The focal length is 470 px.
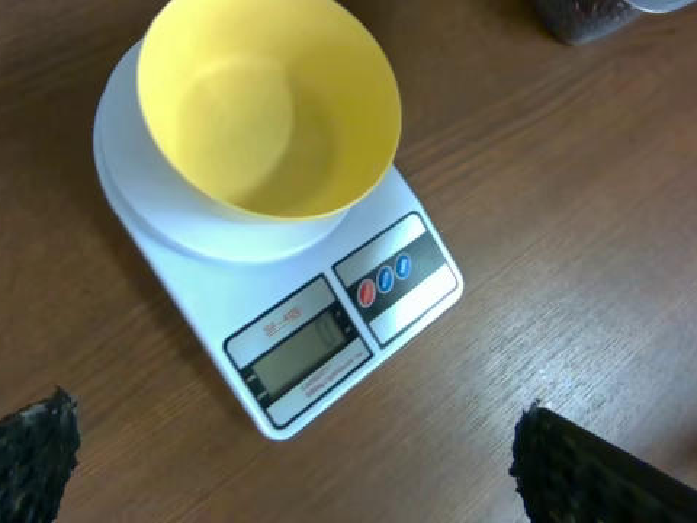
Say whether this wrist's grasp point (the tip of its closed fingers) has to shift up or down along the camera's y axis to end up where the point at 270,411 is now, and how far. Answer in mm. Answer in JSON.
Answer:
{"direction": "down", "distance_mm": 44}

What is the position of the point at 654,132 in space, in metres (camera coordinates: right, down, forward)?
(0.255, -0.108, 0.418)

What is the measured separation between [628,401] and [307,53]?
31.5cm

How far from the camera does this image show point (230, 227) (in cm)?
23.1

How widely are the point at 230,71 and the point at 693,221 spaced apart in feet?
1.27

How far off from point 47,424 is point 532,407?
11.82 inches

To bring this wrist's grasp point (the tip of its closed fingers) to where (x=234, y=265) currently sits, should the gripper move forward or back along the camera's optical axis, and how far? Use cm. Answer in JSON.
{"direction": "forward", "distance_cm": 14.4}

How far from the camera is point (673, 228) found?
400 mm

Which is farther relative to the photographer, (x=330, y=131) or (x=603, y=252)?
(x=603, y=252)

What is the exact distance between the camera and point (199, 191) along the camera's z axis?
0.595 feet

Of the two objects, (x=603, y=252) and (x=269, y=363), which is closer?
(x=269, y=363)

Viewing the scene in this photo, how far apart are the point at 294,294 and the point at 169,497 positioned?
0.397 ft

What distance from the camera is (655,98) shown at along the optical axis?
0.43 m

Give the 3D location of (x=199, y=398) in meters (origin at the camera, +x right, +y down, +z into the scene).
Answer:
(-0.080, 0.073, 0.245)

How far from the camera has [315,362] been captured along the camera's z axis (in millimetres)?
254

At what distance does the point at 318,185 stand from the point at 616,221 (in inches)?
10.26

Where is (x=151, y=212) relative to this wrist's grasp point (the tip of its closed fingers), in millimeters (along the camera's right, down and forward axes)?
(-86, -58, 127)

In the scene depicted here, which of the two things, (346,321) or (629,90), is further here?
(629,90)

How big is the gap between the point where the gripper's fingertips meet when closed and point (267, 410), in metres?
0.15

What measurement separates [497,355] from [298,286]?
0.15 metres

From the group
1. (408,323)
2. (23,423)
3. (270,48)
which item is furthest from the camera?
(408,323)

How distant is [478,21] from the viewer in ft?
1.24

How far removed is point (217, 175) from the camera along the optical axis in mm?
230

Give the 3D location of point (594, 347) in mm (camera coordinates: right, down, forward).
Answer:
(171, 60, 345)

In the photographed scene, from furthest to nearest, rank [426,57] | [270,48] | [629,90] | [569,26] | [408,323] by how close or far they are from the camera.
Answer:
[629,90] > [569,26] > [426,57] > [408,323] > [270,48]

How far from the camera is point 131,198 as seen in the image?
22.0 cm

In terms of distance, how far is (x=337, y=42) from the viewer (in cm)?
23.4
